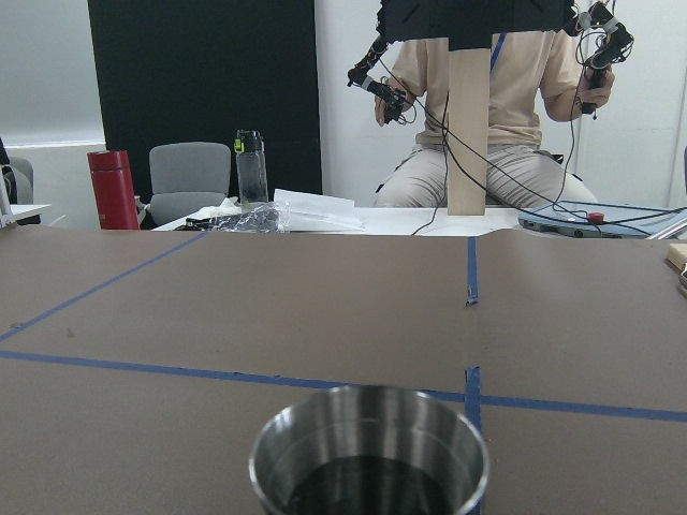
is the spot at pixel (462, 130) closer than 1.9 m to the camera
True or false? True
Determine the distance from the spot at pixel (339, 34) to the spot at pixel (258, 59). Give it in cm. About 41.7 cm
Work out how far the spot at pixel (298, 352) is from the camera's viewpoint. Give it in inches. About 15.4 in
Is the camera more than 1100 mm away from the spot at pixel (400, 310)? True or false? False
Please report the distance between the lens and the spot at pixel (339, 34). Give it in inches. About 96.2 in
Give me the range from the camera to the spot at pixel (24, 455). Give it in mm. About 285 mm
